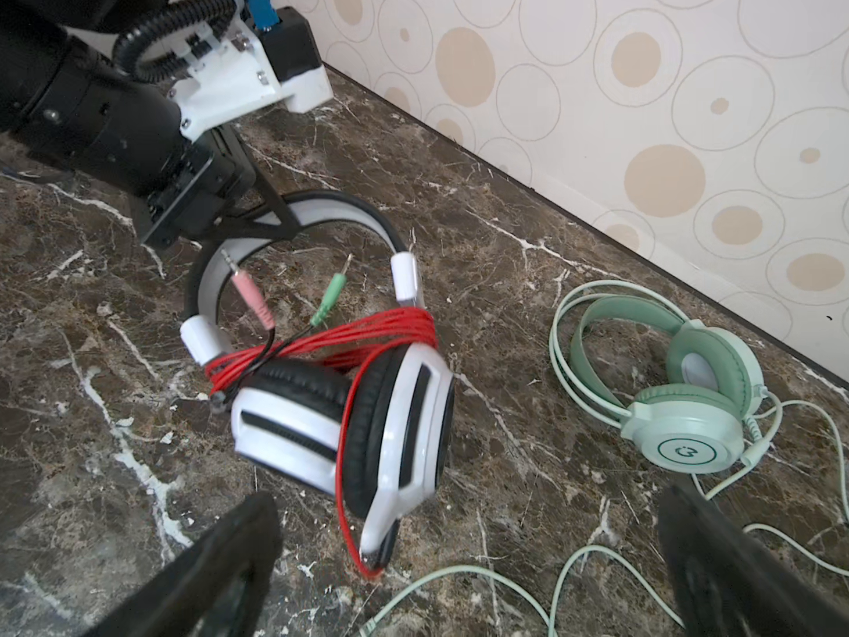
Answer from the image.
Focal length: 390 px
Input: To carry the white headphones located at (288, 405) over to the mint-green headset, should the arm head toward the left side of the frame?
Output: No
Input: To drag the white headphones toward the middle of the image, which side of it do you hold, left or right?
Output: Right
